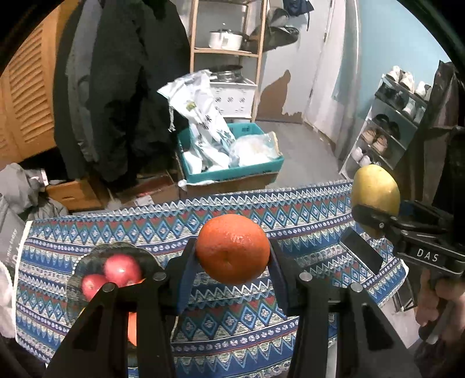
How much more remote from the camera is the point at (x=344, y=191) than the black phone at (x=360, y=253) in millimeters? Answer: 133
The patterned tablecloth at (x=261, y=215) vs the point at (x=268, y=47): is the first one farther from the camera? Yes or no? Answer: no
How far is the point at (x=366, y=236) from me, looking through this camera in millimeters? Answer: 407
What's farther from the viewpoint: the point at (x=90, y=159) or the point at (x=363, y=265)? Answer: point at (x=90, y=159)
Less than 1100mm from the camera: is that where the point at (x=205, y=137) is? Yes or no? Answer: yes
